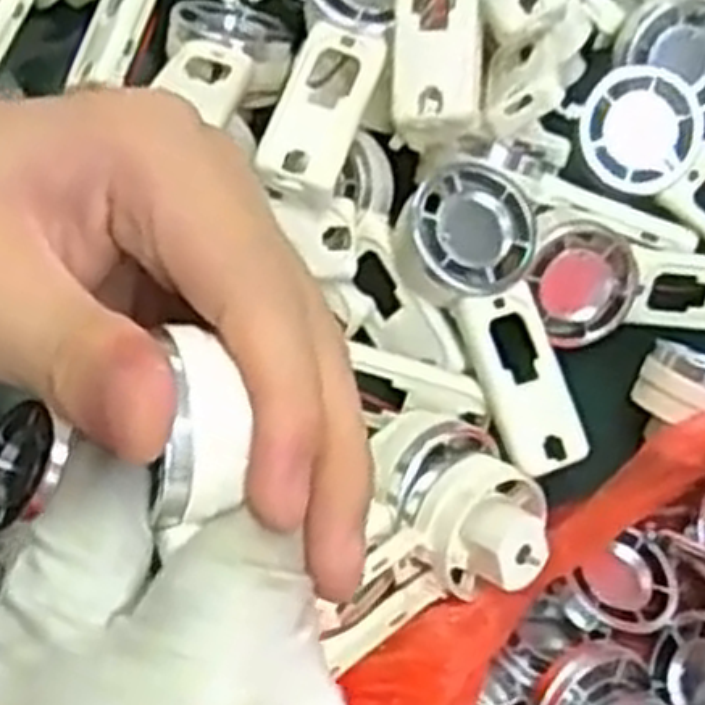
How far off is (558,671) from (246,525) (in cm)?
13.7

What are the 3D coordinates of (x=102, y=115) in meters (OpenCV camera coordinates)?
(-0.051, -0.047, 0.258)

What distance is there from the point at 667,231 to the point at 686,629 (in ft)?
0.429

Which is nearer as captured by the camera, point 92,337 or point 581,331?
point 92,337

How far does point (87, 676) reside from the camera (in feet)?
0.705

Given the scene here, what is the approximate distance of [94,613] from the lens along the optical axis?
9.08 inches

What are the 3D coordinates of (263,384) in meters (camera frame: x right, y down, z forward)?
(-0.017, 0.006, 0.231)

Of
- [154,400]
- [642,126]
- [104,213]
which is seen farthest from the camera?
[642,126]

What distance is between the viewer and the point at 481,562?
1.093 ft

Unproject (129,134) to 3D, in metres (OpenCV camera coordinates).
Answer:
(-0.044, -0.042, 0.253)

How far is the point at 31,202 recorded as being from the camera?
0.247 meters

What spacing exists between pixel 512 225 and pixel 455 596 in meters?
0.112

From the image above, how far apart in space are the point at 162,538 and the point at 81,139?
0.081 metres

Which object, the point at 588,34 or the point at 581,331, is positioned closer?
the point at 581,331

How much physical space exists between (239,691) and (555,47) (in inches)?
10.64

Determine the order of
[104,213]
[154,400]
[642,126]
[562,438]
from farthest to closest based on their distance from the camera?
[642,126]
[562,438]
[104,213]
[154,400]

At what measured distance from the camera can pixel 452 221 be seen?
36.7 cm

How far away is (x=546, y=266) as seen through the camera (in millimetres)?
388

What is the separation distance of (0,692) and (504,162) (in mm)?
236

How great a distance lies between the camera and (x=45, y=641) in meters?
0.223

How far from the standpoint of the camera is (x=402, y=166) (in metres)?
0.399

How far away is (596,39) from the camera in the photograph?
445 millimetres
